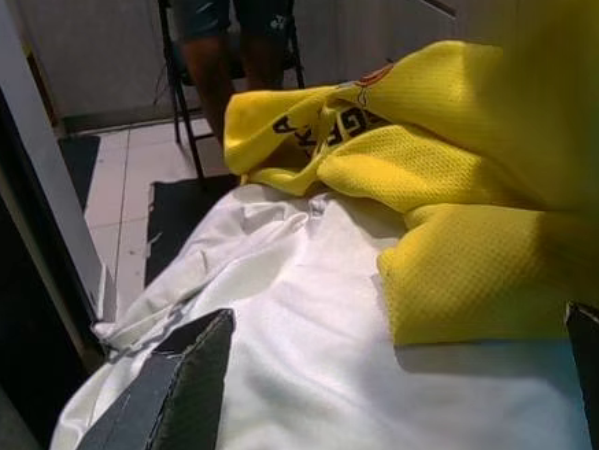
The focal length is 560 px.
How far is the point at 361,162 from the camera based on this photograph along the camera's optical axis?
0.768 feet

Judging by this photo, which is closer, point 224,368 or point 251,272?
point 224,368

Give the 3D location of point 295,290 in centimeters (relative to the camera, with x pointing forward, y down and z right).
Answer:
(19.1, 2.2, -0.1)

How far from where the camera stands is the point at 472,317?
0.143m

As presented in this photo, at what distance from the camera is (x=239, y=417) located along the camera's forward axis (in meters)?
0.146

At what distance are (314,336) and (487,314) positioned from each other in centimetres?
5.0

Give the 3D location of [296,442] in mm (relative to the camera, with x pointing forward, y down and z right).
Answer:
(137, 54, -1)

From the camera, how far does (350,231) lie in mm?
220

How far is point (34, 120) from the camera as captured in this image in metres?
1.057

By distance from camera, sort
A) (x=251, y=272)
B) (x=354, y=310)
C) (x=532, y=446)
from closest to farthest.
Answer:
(x=532, y=446)
(x=354, y=310)
(x=251, y=272)

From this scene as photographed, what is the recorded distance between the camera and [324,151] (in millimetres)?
267

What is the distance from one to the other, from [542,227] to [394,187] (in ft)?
0.244

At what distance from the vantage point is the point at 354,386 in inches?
5.73

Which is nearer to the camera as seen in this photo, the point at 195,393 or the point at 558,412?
the point at 195,393

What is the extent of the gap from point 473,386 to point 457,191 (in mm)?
77

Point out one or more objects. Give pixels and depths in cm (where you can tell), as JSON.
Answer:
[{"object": "yellow garment", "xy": [439, 187], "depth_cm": 20.0}, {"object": "white garment", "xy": [341, 447], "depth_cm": 13.3}, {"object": "dark chair", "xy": [174, 67]}]

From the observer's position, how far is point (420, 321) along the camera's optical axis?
0.148m

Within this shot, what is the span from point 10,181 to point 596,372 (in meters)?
1.044
